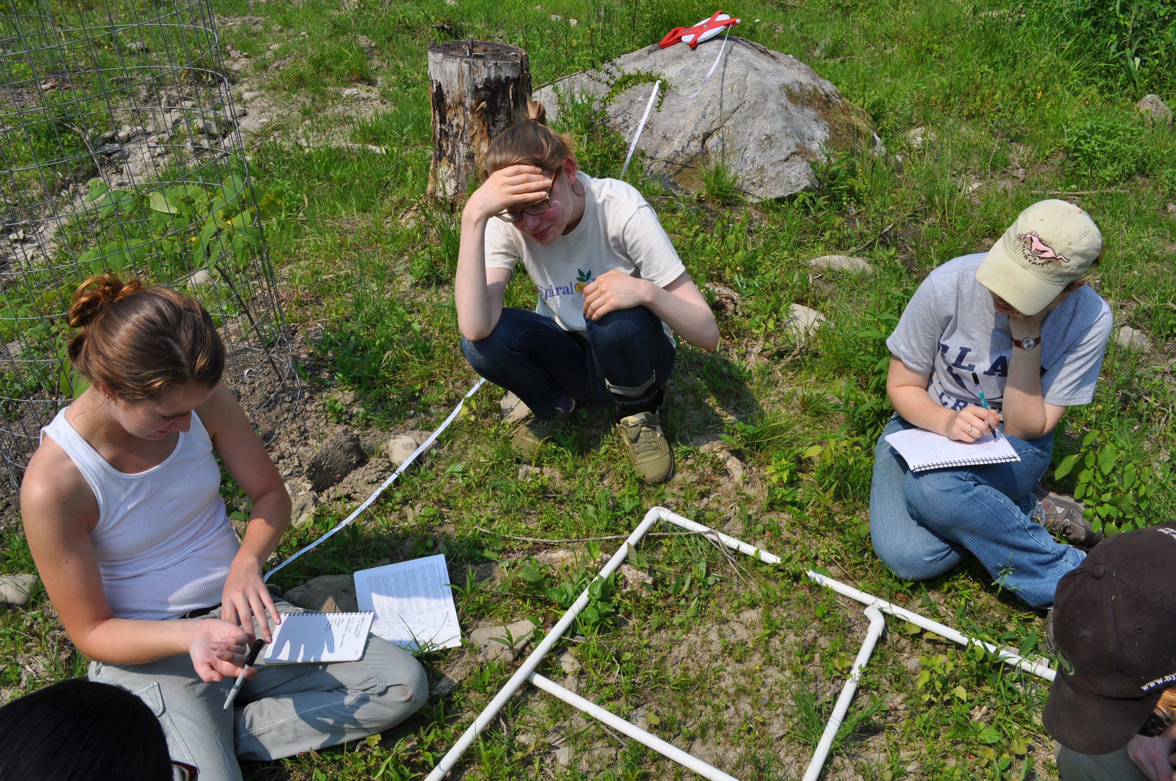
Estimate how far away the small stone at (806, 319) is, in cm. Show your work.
Opposite edges: (789, 306), (825, 320)
Actual size ≈ 18.0 cm
Size in the image = sqrt((825 - 789)^2 + (320 - 306)^2) = 39 px
Focal length ≈ 790 px
Depth = focal length * actual size / size in the image = 790 * 18.0 / 39 = 364.6 cm
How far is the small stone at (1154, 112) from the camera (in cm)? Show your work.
Opposite edges: (1140, 99), (1171, 123)
Actual size ≈ 25.8 cm
Size in the image = sqrt((1171 - 1140)^2 + (123 - 99)^2) = 39 px
Depth = focal length * actual size / size in the image = 790 * 25.8 / 39 = 522.6 cm
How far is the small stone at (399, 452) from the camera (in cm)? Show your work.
Opposite edges: (412, 436), (389, 462)
Actual size ≈ 14.3 cm
Size in the image = sqrt((412 - 389)^2 + (462 - 436)^2) = 35 px
Depth = focal length * actual size / size in the image = 790 * 14.3 / 35 = 322.8 cm
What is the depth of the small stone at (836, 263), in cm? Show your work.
Opposite edges: (808, 261), (873, 268)
Actual size ≈ 33.2 cm
Size in the image = sqrt((873 - 808)^2 + (268 - 261)^2) = 65 px
Depth = focal length * actual size / size in the image = 790 * 33.2 / 65 = 403.5 cm
